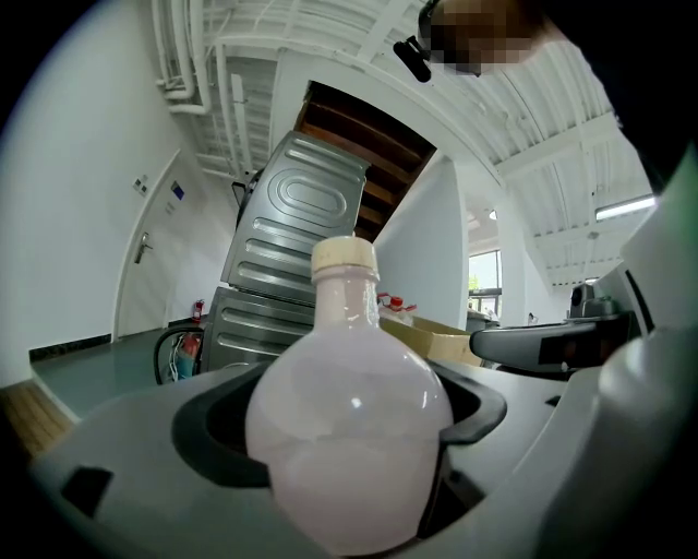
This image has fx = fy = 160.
Question: Checking: how far is the point at (405, 271) from my camera right now in cm?
Answer: Around 153.0 centimeters

Question: From where the camera stands, is the point at (374, 189) or the point at (332, 213) closer?
Answer: The point at (332, 213)

Question: Please determine whether the point at (239, 336) is closer to the camera than the point at (425, 319). Answer yes or no.
Answer: Yes

Question: hey which is further back, the point at (245, 183) or the point at (449, 156)
Answer: The point at (245, 183)

Question: Say how far the point at (374, 189) is from the point at (405, 271). Report lengths in cm.
Answer: Around 91.5 centimeters

